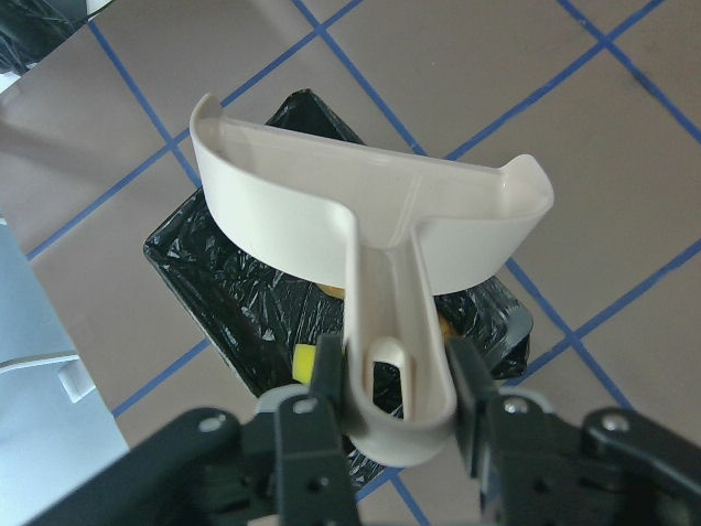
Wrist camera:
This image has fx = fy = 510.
> Checking: how far is the bin near 208,276 from my camera right now in mm? Leave out the unit.
563
> How much distance lies between the spot at pixel 224,428 and the bin near 208,276, point to point in mm? Leave out the unit.
479
> What's the length of the vector from the spot at pixel 40,214 to the spot at pixel 81,270 in mm? Leave out the unit.
101
